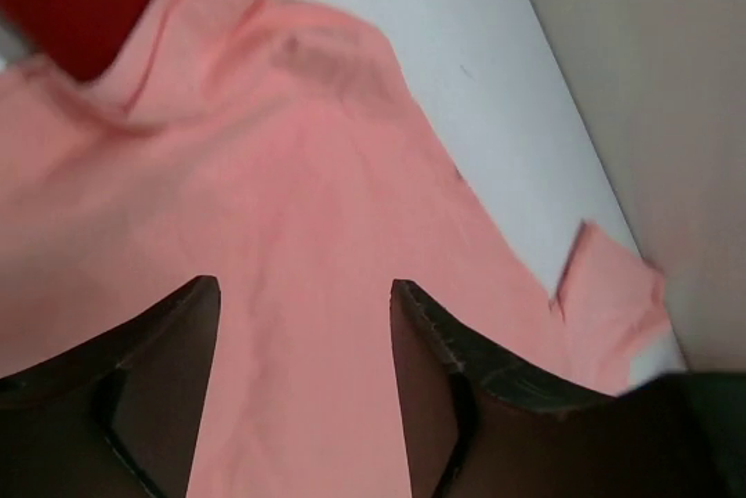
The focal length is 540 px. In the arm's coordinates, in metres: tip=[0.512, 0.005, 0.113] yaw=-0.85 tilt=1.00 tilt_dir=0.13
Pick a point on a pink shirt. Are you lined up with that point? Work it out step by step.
Pink shirt: pixel (253, 147)
Spot straight below the gripper: (157, 250)
Error right in the picture ≈ 0.045 m
Error up in the picture ≈ 0.043 m
Picture right, in the arm's axes = (cos(yaw), sin(yaw)) = (cos(-0.85), sin(-0.85)) = (0.660, -0.751)
Picture up, in the arm's axes = (-sin(yaw), cos(yaw)) = (0.751, 0.660)
Move = error right × picture right + error up × picture up = 0.045 × (0.660, -0.751) + 0.043 × (0.751, 0.660) = (0.062, -0.005) m
New position = tip + move = (0.512, 0.005) + (0.062, -0.005) = (0.574, 0.000) m
Distance to move = √(0.062² + (-0.005)²) = 0.062 m
Lined up (within 0.02 m)? 0.062 ≥ 0.02, so no
